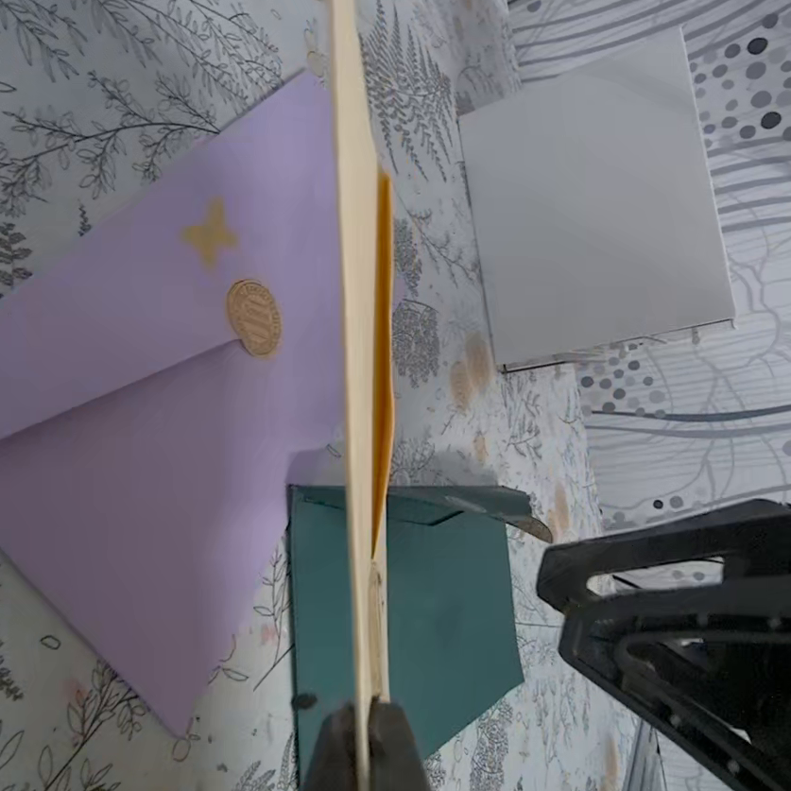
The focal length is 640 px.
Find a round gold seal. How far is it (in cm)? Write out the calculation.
Location: (252, 312)
Edge pixels: (242, 280), (267, 356)
Apparent size = √((267 - 242)² + (356 - 280)²) = 80 px
Actual size ≈ 2.7 cm
Distance from the camera = focal length · actual size / apparent size = 640 · 2.7 / 80 = 21.6 cm
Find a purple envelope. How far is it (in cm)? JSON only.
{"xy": [94, 419], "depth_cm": 16.5}
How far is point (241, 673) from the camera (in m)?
0.196
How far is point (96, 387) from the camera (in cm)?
16.7
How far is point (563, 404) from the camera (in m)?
0.607
